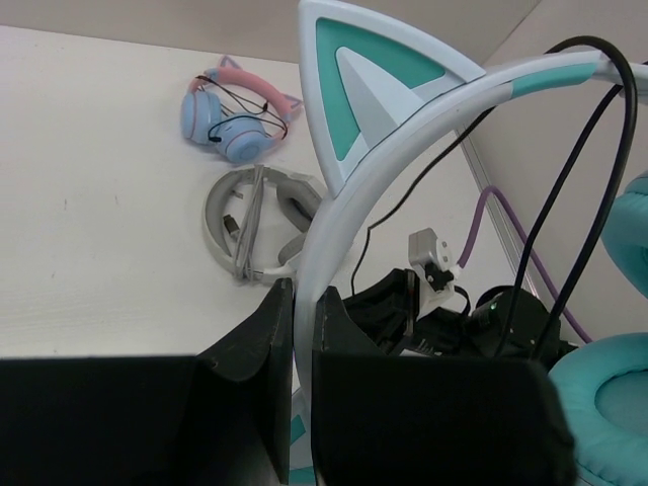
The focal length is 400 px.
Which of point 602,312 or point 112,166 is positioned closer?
point 112,166

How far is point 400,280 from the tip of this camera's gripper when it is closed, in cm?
27.2

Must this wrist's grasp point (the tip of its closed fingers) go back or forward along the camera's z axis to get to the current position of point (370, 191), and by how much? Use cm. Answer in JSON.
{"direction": "back", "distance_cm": 3.4}

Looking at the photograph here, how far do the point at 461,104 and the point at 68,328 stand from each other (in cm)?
53.7

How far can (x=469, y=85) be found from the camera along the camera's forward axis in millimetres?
107

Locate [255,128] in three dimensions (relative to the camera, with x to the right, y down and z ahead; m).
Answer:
(-0.108, -0.188, 0.629)

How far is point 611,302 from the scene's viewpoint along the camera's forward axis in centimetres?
75.2

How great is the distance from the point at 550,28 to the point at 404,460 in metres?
1.034

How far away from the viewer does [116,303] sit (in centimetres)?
51.9

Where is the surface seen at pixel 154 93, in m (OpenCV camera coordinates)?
(-0.287, -0.259, 0.668)

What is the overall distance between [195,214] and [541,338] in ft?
1.600

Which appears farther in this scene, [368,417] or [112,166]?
[112,166]

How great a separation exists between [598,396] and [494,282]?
672mm

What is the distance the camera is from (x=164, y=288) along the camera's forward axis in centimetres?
55.0

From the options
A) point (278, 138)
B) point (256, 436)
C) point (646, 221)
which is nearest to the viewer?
point (256, 436)

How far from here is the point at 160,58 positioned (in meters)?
0.701

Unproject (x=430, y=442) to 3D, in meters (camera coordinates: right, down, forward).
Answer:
(0.008, 0.015, 0.030)

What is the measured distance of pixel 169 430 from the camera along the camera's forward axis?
0.109 ft

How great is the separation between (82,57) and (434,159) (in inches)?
25.52

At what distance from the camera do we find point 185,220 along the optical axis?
0.601 metres

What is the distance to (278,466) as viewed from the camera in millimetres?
80

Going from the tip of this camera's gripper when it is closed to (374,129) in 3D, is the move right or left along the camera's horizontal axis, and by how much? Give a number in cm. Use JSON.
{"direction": "right", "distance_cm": 2.0}

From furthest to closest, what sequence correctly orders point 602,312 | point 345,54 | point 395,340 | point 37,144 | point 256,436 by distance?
point 602,312
point 37,144
point 395,340
point 345,54
point 256,436

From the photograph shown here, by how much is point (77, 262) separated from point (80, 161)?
0.518 ft

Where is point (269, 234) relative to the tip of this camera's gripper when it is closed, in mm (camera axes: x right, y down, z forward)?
(-82, -37, 497)

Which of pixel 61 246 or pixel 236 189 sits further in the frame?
pixel 236 189

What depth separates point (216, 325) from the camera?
0.557m
